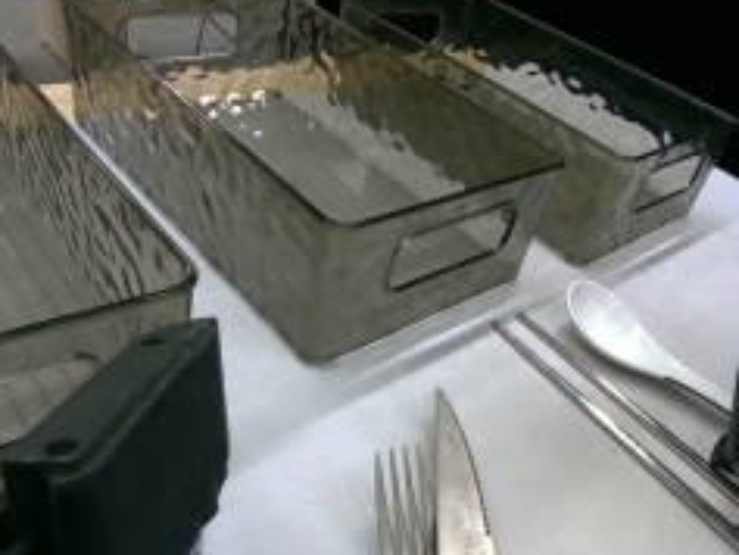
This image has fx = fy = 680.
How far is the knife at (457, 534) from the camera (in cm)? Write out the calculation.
True size ~ 1.8 cm
Edge pixels: (437, 535), (486, 533)
Size in pixels = sqrt((486 - 437)**2 + (535 - 533)**2) = 49 px
Distance = focal length * true size / size in pixels = 680 * 1.8 / 49 = 25.0 cm
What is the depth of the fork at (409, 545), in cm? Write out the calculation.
True size ~ 1.9 cm
Edge pixels: (383, 546), (436, 545)
Size in pixels = sqrt((436 - 383)**2 + (546 - 545)**2) = 53 px
Distance = focal length * true size / size in pixels = 680 * 1.9 / 53 = 24.4 cm
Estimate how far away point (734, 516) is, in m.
0.289
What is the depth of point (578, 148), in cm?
38.7
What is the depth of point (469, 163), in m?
0.394
